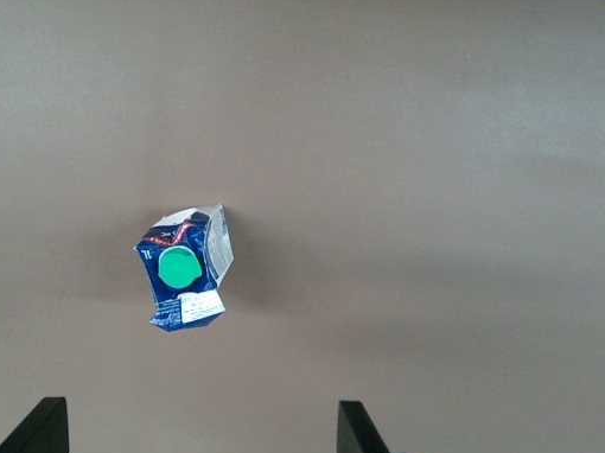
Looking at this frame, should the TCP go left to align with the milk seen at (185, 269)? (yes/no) Yes
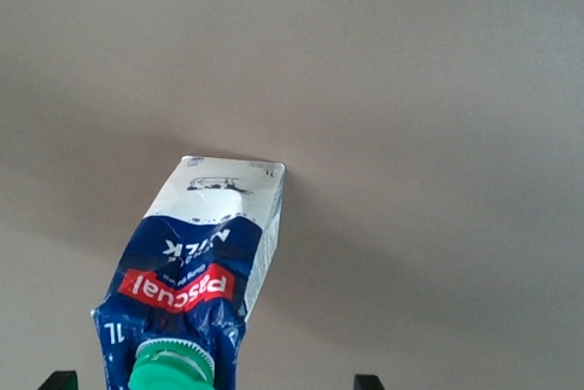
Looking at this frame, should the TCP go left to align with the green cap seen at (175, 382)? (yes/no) Yes
